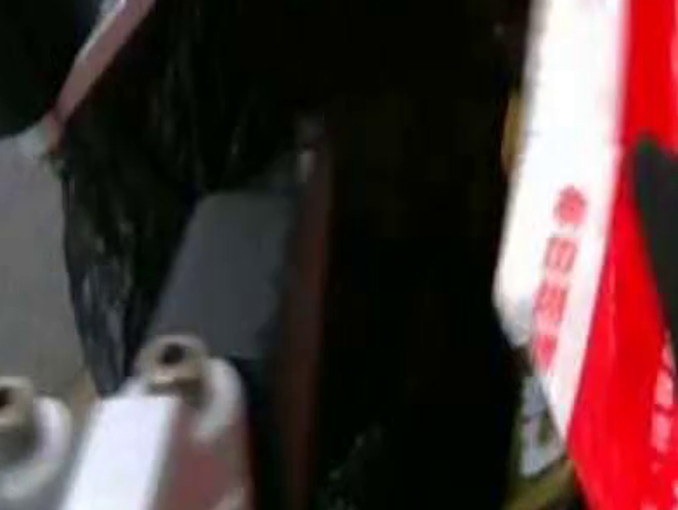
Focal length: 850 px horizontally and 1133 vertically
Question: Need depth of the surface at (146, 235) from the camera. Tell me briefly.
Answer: Around 23.2cm.

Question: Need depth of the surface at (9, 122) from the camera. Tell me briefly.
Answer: Around 18.2cm.

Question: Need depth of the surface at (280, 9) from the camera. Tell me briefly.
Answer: Around 24.7cm.

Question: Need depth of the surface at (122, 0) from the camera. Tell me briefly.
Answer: Around 20.0cm.

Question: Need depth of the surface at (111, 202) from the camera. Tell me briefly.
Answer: Around 22.9cm.

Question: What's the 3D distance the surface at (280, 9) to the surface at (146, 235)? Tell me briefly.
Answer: Straight line: 6.2cm.

